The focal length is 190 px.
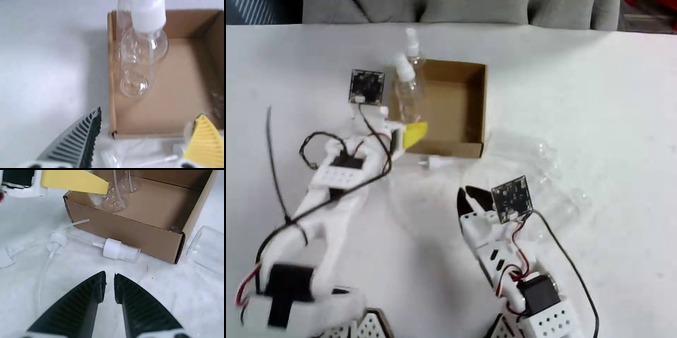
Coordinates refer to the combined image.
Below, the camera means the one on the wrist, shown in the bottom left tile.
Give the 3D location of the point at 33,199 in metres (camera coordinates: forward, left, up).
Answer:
(0.334, 0.135, 0.094)

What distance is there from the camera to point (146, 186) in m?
0.33

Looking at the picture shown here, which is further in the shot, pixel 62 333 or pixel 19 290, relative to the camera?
pixel 19 290

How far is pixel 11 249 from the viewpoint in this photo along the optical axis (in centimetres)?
27.1

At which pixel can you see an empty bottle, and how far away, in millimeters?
(221, 255), 230 millimeters

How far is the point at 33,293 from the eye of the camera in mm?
223

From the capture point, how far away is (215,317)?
0.19 metres

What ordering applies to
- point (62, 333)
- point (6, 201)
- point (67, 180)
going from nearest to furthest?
point (62, 333) → point (67, 180) → point (6, 201)

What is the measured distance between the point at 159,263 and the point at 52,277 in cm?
12.9

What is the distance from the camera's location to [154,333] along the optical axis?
3.17 inches

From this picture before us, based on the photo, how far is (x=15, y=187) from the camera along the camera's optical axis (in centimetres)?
15.9

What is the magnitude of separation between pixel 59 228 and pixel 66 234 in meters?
0.02

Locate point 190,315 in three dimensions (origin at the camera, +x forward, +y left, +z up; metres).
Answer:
(0.193, -0.077, -0.060)

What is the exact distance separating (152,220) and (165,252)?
72 millimetres

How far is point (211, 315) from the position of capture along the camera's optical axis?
191mm

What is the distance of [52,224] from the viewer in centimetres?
29.2

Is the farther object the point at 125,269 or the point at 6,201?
the point at 6,201

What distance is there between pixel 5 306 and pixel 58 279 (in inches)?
2.44
